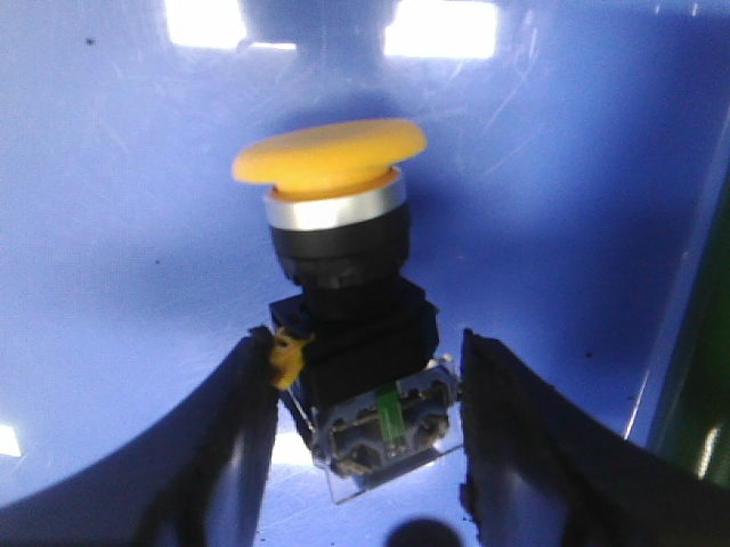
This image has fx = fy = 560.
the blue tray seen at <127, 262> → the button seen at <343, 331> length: 0.072 metres
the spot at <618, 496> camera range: 0.066 metres
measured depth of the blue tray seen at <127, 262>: 0.153 metres
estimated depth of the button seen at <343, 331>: 0.117 metres
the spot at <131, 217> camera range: 0.148 metres
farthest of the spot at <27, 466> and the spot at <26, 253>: the spot at <27, 466>
